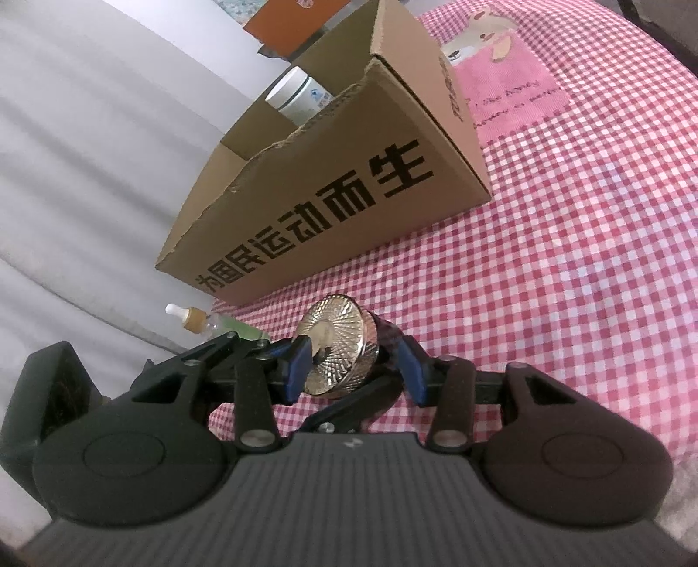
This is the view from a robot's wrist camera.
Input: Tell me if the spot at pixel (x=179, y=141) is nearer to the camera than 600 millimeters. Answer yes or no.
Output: no
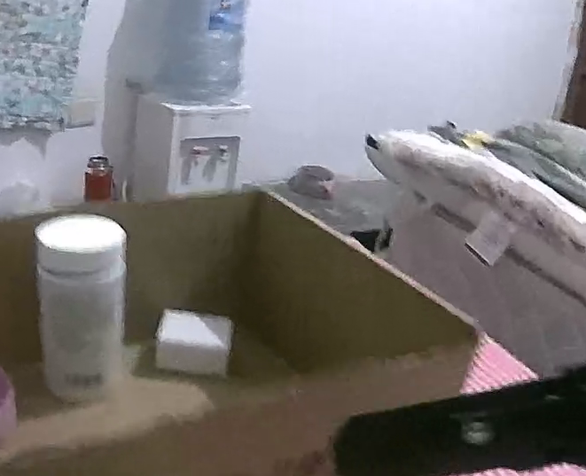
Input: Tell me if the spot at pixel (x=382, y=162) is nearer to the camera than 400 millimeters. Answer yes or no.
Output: no
